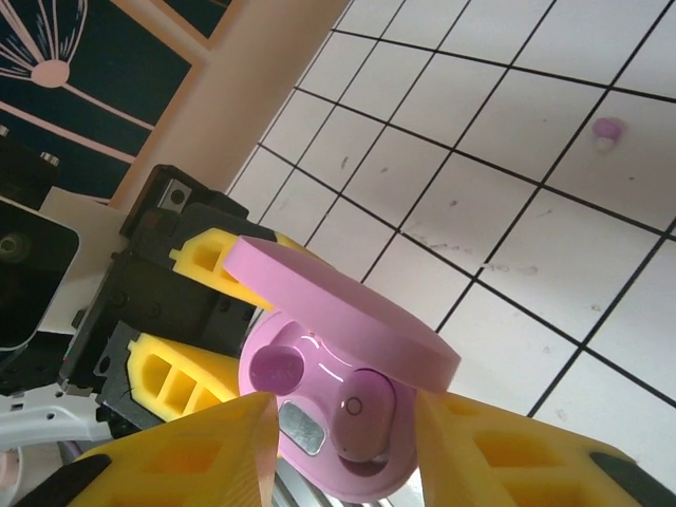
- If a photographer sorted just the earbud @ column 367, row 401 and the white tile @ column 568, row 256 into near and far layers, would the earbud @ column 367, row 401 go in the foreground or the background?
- the foreground
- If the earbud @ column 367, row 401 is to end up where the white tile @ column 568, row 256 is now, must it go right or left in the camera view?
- right
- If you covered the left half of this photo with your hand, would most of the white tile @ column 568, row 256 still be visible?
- yes
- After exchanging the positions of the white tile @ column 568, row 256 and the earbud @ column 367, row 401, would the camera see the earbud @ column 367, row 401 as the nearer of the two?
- no
